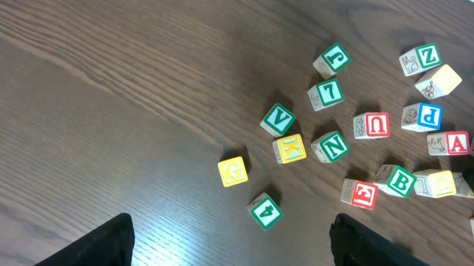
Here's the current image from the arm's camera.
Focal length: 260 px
To be in line with the small green-lettered wooden cube at <265, 212>, the fingertips should slide 1.7 inches right.
The distance from the camera to the yellow-faced cube at <231, 168> comes out to 11.9 inches.
Along the gripper's pointing direction, the small green-lettered wooden cube at <265, 212> lies ahead of the fingertips by 6.3 inches.
